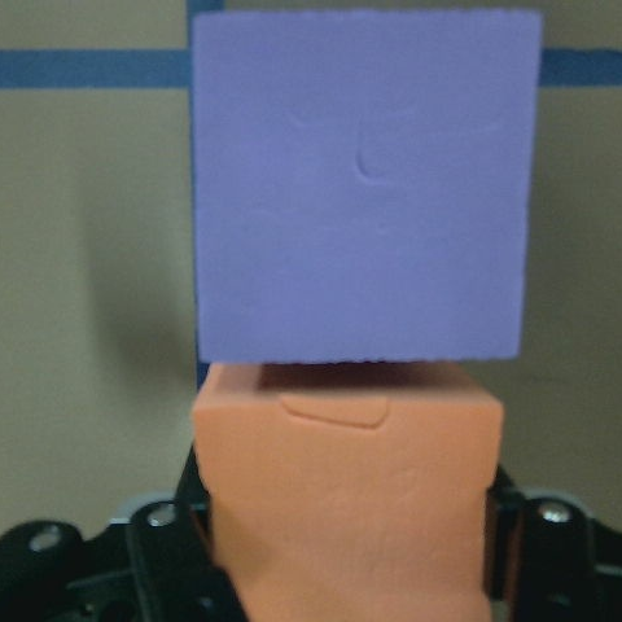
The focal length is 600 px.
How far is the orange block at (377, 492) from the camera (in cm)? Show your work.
Real size ≈ 5.4 cm
Opposite edges: (210, 492), (485, 492)
Size in the image = 485 - 210 = 275 px
Depth = focal length × real size / size in the image = 600 × 5.4 / 275 = 11.8 cm
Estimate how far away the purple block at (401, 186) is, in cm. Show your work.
Real size ≈ 5.4 cm
Opposite edges: (196, 186), (528, 186)
Size in the image = 528 - 196 = 332 px
Depth = focal length × real size / size in the image = 600 × 5.4 / 332 = 9.8 cm
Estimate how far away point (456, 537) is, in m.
0.120
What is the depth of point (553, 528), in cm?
10.1
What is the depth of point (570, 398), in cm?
17.2
